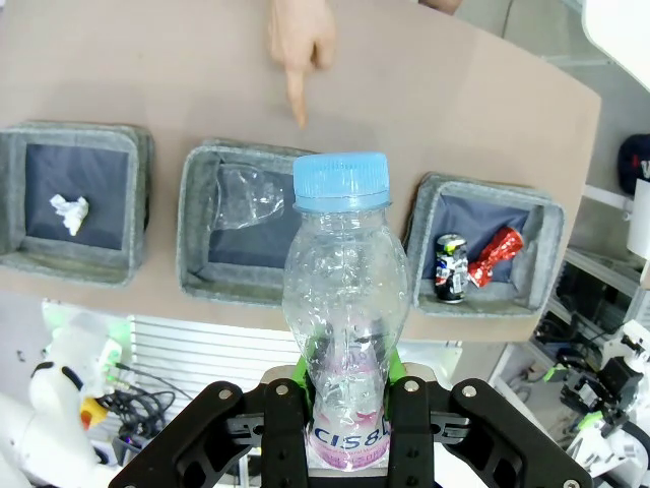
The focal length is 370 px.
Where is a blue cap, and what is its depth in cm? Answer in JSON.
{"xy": [346, 182], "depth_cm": 10.2}
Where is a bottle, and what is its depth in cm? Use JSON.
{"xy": [346, 300], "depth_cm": 10.2}
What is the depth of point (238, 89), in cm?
49.8
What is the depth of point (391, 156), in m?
0.574
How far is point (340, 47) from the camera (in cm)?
50.2
